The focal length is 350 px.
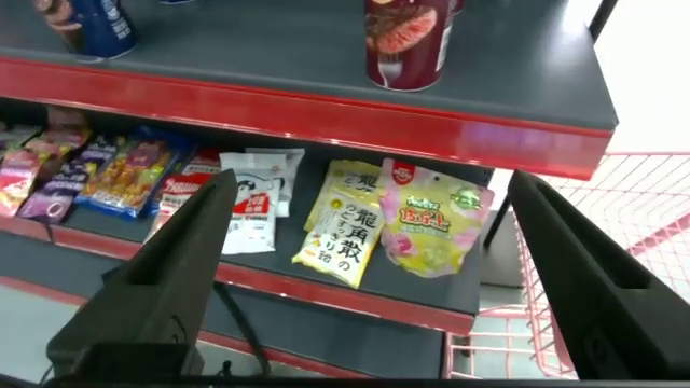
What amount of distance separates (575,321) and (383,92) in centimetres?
22.4

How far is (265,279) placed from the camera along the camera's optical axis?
2.201ft

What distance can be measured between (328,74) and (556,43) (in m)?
0.210

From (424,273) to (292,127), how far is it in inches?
16.22

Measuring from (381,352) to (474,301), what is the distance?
42.1 centimetres

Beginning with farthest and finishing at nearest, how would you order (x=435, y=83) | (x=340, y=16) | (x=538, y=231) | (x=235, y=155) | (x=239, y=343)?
1. (x=239, y=343)
2. (x=235, y=155)
3. (x=340, y=16)
4. (x=435, y=83)
5. (x=538, y=231)

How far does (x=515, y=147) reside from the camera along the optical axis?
0.899ft

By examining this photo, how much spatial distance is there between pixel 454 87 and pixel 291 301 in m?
0.865

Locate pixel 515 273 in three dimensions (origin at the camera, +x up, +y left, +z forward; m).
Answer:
(-0.252, -0.578, 1.181)

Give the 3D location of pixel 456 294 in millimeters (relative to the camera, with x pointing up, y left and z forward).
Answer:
(-167, -196, 610)

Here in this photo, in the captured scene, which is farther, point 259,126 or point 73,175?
point 73,175

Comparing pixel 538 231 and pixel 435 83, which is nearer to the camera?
pixel 538 231

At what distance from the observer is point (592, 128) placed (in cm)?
25.5

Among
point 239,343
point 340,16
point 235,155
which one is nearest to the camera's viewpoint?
point 340,16

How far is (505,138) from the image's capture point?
273mm

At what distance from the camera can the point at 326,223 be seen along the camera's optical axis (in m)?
0.680

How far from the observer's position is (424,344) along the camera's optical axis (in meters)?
0.935

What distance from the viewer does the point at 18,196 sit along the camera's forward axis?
789 millimetres

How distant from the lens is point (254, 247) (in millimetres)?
679

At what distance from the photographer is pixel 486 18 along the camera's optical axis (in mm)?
355

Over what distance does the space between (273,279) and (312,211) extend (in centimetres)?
15.1

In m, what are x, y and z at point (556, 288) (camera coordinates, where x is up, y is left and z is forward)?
(-0.026, -0.062, 0.103)

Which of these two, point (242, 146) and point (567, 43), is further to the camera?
point (242, 146)
